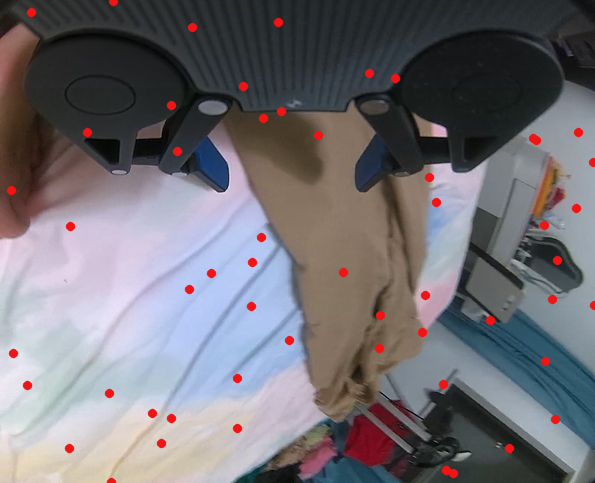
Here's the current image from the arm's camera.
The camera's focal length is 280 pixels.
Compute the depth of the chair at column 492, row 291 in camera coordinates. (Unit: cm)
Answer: 121.6cm.
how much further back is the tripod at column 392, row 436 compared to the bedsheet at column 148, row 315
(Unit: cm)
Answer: 83.4cm.
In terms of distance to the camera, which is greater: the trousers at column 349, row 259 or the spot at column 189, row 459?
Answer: The spot at column 189, row 459.
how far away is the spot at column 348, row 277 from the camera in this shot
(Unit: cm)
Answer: 28.4cm.
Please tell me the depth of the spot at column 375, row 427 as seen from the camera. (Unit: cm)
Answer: 108.6cm.
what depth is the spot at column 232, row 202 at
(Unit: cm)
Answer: 18.6cm.
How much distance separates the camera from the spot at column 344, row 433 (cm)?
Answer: 118.0cm.
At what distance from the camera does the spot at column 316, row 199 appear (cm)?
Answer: 20.7cm.
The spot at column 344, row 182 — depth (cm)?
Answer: 21.6cm.
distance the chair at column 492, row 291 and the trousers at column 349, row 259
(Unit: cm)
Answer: 142.0cm.
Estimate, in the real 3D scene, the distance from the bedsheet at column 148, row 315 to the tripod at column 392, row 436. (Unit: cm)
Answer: 129.6cm.
